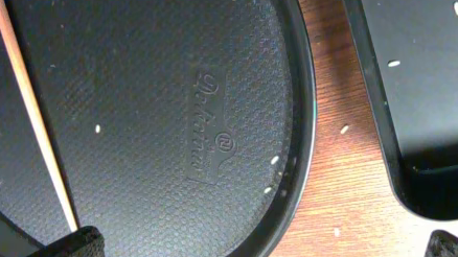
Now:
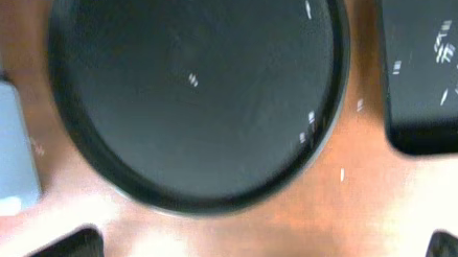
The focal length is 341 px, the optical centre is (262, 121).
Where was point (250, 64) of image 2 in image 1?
[169, 92]
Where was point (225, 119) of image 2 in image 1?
[155, 176]
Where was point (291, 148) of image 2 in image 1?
[255, 209]
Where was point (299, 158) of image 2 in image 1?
[269, 218]
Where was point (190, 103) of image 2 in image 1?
[105, 160]
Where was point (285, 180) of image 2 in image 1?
[256, 253]
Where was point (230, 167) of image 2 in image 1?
[179, 239]
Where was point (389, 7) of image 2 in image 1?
out of view
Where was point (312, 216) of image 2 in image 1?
out of view
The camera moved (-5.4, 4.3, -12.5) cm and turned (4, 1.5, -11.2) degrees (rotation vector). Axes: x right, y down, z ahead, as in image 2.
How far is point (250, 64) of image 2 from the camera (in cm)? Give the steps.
Match in image 1: (169, 92)
Lens distortion: small
Corrected for the turn = (169, 92) rotated by (-4, -1.5, 11.2) degrees = (165, 97)
Disparity in x = 165 - 250 = -85 px
Pixels from centre = 165 - 262 = -97 px
Depth = (focal length * move right - pixels from centre * move ahead) / disparity = (341 * (-5.4) - (-97) * (-12.5)) / (-85) = (-1841.4 - 1212.5) / (-85) = -3053.9 / (-85) = 35.9 cm
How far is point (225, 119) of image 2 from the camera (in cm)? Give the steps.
Match in image 1: (155, 176)
Lens distortion: small
Corrected for the turn = (155, 176) rotated by (-4, -1.5, 11.2) degrees = (133, 178)
Disparity in x = 133 - 225 = -92 px
Pixels from centre = 133 - 262 = -129 px
Depth = (focal length * move right - pixels from centre * move ahead) / disparity = (341 * (-5.4) - (-129) * (-12.5)) / (-92) = (-1841.4 - 1612.5) / (-92) = -3453.9 / (-92) = 37.5 cm
